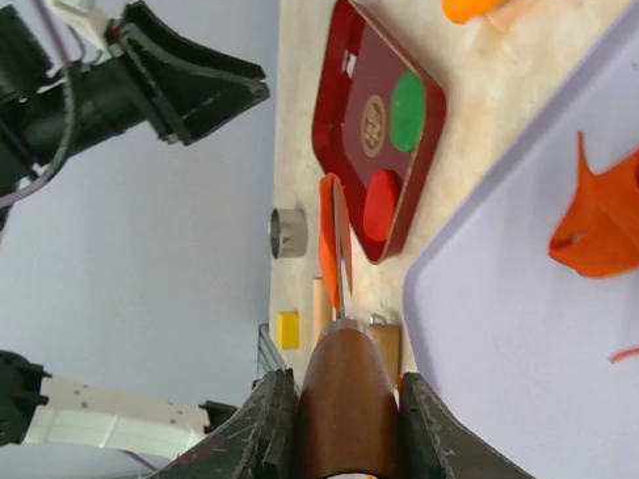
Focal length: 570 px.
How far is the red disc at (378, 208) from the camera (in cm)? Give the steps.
Actual size ≈ 6.2 cm
Edge pixels: (373, 239), (386, 171)
Size in pixels = √((386 - 373)² + (239 - 171)²) = 69 px
Depth = focal length · actual size / size in pixels = 570 · 6.2 / 69 = 51.2 cm
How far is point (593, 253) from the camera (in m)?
0.281
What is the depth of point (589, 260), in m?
0.284
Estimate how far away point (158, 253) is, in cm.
92.2
